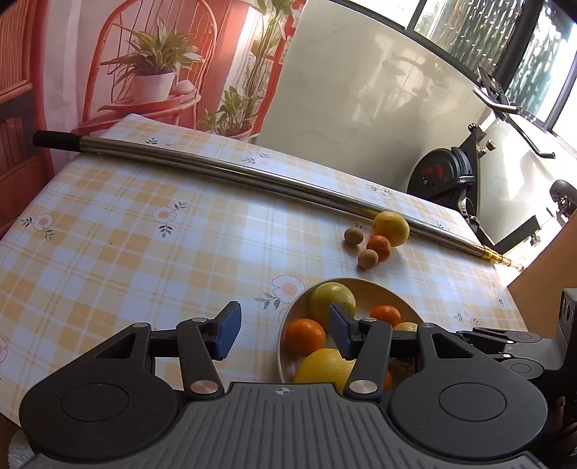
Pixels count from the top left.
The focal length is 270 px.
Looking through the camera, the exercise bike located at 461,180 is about 1056 mm away.
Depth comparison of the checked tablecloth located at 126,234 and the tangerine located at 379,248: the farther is the tangerine.
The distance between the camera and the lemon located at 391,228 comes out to 384 mm.
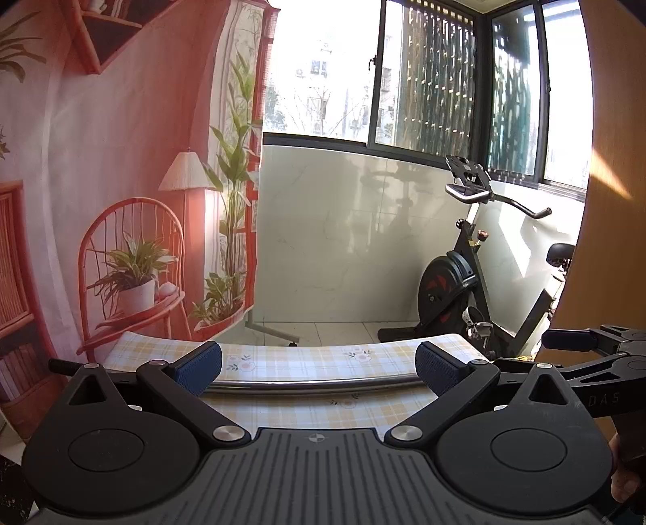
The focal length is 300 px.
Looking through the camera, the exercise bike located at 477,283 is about 1227 mm away.
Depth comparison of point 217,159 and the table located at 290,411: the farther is point 217,159.
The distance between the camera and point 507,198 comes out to 1210 mm.
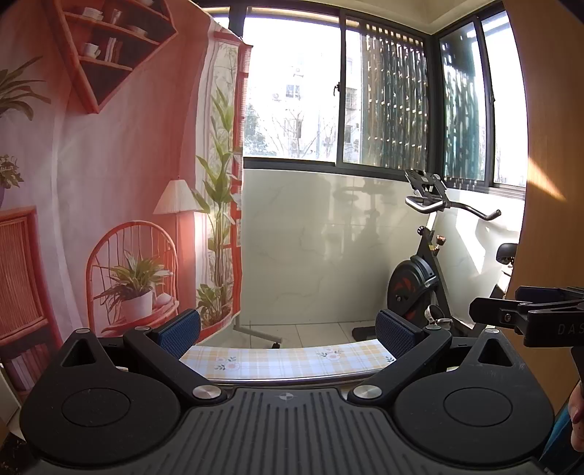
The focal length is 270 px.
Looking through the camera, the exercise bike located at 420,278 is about 1337 mm away.
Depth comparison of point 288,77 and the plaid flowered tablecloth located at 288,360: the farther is point 288,77.
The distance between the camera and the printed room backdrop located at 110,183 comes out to 654 mm.
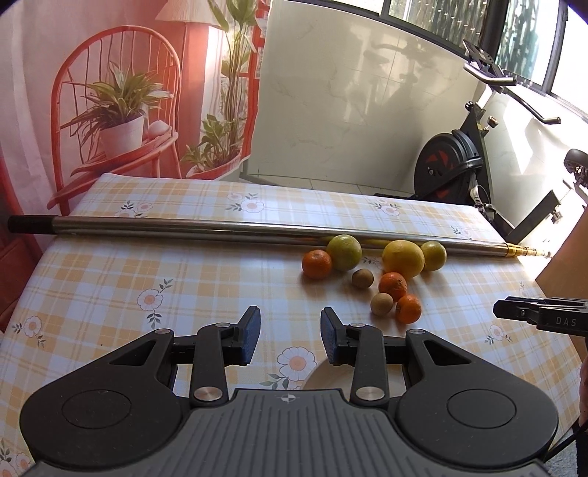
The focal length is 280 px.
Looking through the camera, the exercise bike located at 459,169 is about 1039 mm away.
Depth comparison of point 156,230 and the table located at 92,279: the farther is point 156,230.
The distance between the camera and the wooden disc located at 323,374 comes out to 235 mm.
